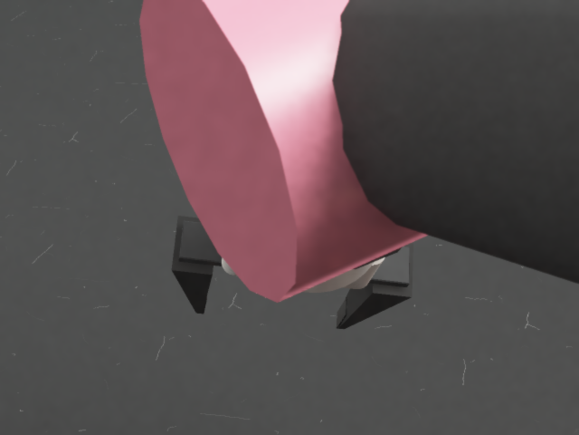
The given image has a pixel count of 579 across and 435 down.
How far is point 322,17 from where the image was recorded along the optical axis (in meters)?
0.29

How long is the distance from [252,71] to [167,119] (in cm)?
9.1

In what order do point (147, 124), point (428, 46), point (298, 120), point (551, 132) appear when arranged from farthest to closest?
point (147, 124) > point (298, 120) > point (428, 46) > point (551, 132)

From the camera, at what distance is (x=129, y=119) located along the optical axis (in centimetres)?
103.7

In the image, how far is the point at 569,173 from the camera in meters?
0.20

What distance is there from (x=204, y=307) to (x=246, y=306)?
0.724 feet

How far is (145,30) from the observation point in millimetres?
344

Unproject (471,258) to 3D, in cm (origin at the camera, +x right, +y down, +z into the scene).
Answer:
(14.4, 3.2, 81.0)

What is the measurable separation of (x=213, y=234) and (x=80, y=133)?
27.19 inches

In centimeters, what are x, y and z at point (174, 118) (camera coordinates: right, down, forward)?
(-4.0, -3.4, 35.2)

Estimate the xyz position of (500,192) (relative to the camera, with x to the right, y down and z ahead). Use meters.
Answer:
(0.047, -0.005, 0.226)

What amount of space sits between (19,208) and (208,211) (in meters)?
0.61

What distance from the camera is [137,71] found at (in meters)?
1.12

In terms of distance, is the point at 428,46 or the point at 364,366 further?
the point at 364,366

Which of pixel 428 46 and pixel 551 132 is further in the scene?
pixel 428 46

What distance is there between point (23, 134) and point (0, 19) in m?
0.29

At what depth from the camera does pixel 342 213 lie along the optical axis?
292 millimetres

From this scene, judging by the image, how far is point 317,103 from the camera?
0.919 ft

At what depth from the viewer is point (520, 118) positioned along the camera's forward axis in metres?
0.21

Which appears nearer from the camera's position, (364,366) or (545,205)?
(545,205)

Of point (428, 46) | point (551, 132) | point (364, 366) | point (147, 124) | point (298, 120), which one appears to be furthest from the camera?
point (147, 124)

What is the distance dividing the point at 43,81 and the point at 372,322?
537 mm

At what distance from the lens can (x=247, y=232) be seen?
327mm
